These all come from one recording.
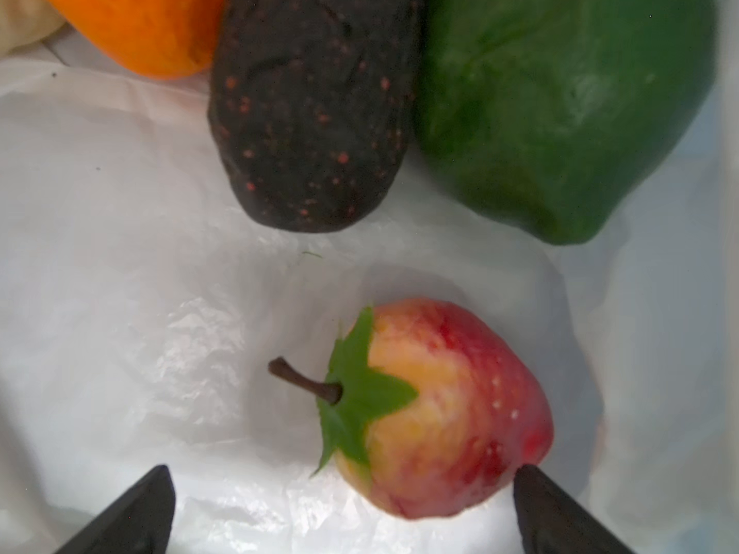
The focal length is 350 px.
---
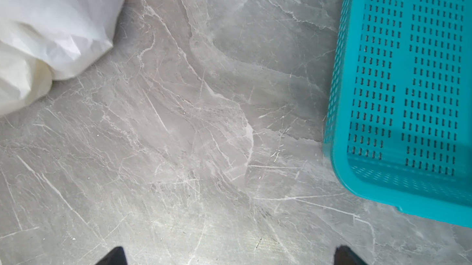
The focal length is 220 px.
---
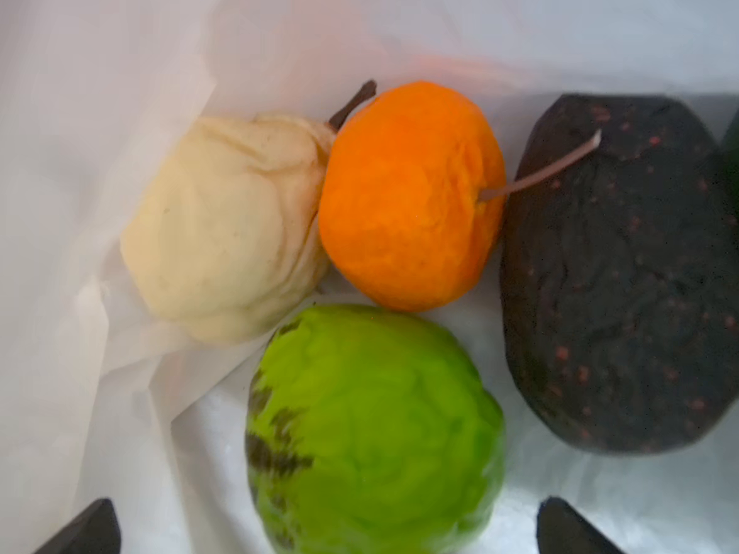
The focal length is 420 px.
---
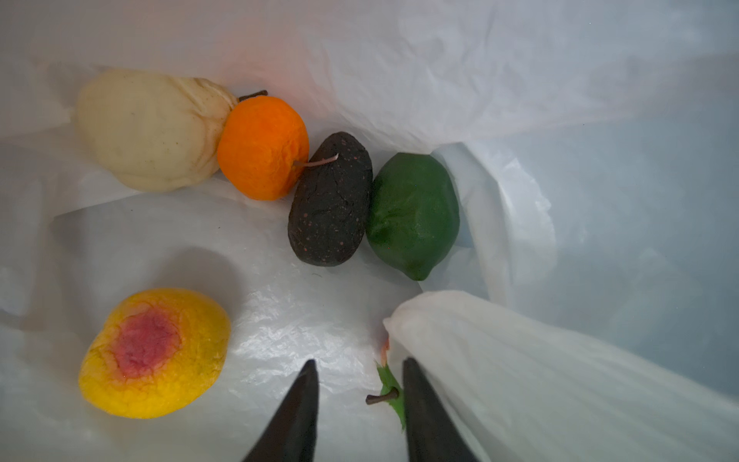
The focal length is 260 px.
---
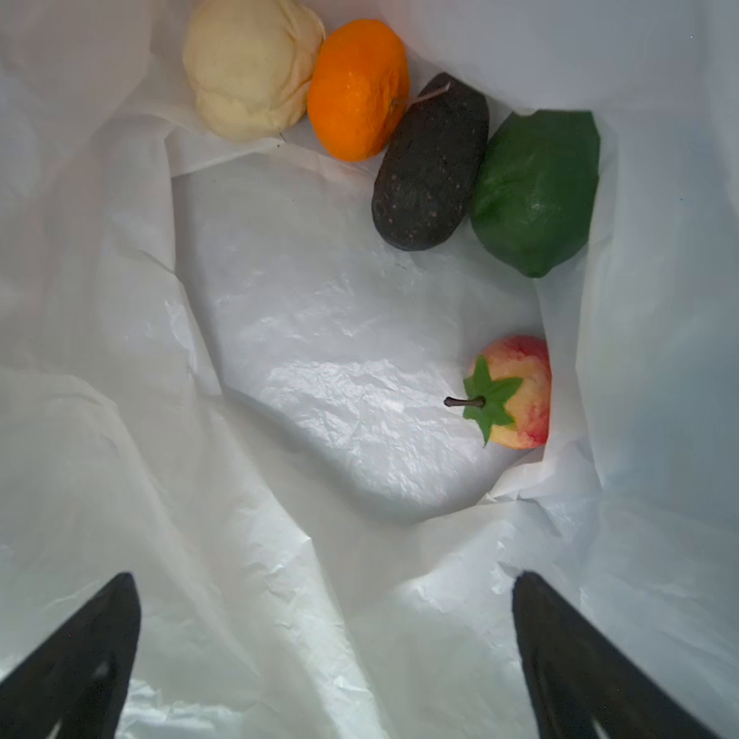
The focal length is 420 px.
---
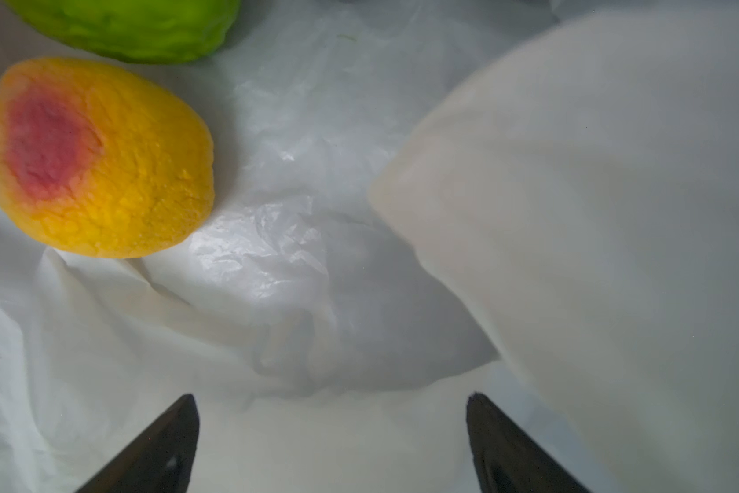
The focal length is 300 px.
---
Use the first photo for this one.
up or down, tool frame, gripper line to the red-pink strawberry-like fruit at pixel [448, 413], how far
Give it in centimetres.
up 2.0 centimetres

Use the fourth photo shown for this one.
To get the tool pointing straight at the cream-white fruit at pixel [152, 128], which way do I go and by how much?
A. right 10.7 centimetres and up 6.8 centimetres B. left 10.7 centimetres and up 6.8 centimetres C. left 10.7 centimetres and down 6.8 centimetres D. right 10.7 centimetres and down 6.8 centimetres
B.

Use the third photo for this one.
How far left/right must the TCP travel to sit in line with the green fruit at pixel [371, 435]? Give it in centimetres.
right 1.1 centimetres

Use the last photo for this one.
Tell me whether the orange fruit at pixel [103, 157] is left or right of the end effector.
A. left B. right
A.

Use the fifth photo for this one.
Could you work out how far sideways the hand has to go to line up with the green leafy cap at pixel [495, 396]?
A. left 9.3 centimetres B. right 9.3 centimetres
B.

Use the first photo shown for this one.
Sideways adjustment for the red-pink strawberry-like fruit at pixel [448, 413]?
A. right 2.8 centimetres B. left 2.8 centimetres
A.

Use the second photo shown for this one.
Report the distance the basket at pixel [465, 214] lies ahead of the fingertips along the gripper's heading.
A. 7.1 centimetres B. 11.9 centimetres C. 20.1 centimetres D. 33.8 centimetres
A.

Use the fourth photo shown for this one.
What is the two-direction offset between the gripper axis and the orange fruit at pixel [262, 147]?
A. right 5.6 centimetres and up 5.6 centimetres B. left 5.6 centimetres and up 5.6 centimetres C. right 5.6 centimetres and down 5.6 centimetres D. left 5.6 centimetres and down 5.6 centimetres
B.

